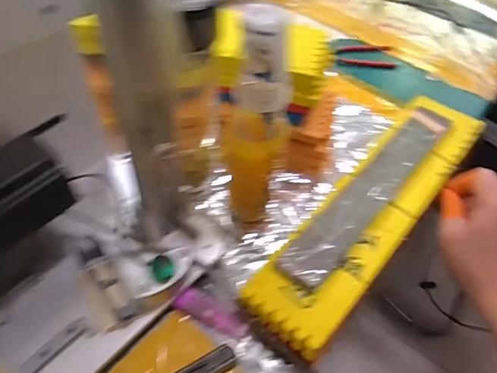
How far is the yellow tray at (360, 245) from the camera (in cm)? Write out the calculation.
Opposite edges: (442, 104), (274, 331)
Real size ≈ 28.8 cm
Size in the image = √((442 - 274)² + (331 - 104)²) = 282 px
Focal length ≈ 430 px
Depth = focal length × real size / size in the image = 430 × 28.8 / 282 = 43.9 cm
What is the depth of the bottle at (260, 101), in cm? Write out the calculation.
Opposite edges: (262, 2), (250, 226)
Real size ≈ 19.5 cm
Size in the image = √((262 - 250)² + (226 - 2)²) = 224 px
Depth = focal length × real size / size in the image = 430 × 19.5 / 224 = 37.4 cm
